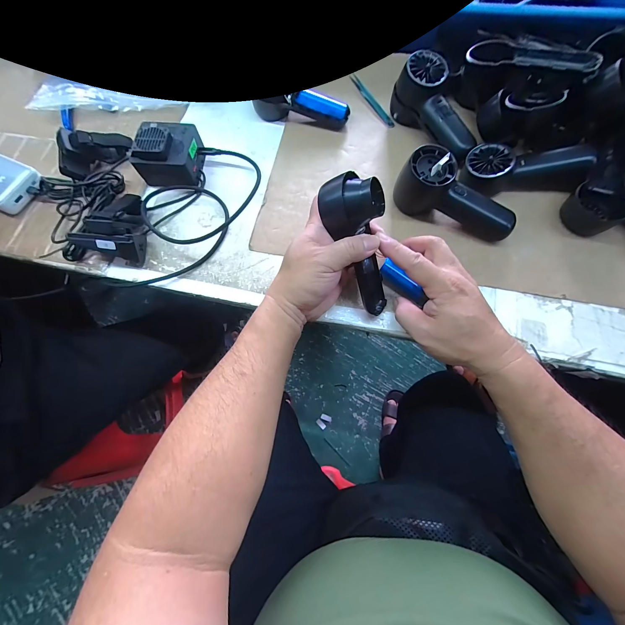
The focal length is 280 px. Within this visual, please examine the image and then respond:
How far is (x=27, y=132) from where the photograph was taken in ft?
1.480

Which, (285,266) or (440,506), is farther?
(440,506)

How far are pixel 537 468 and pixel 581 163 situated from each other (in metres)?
0.364

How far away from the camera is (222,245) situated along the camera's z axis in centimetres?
37.5

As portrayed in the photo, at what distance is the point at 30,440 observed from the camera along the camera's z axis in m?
0.421

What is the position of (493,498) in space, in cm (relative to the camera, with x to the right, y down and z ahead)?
(26.5, 27.1, 40.8)

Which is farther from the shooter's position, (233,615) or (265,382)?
(233,615)

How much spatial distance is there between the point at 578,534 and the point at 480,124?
0.468m

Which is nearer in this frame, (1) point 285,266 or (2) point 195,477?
(2) point 195,477

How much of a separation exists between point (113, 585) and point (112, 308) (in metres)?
1.171

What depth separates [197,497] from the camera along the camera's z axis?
203mm

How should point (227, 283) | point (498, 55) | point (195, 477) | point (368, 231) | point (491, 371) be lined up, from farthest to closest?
1. point (498, 55)
2. point (227, 283)
3. point (368, 231)
4. point (491, 371)
5. point (195, 477)

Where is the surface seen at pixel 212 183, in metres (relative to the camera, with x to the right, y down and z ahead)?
(-0.146, -0.188, 0.407)

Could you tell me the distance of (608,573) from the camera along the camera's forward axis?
22.2 centimetres

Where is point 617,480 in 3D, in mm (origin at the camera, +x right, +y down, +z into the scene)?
(242, 133, 221)

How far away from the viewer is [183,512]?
0.650 ft

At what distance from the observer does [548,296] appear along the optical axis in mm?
332

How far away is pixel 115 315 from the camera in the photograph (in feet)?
3.653

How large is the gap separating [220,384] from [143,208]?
0.271 m

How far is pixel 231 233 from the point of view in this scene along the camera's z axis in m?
0.380

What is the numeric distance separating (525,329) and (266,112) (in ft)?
1.550

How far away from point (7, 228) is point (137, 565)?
1.533ft

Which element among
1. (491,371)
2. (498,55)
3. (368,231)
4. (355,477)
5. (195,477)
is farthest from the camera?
(355,477)
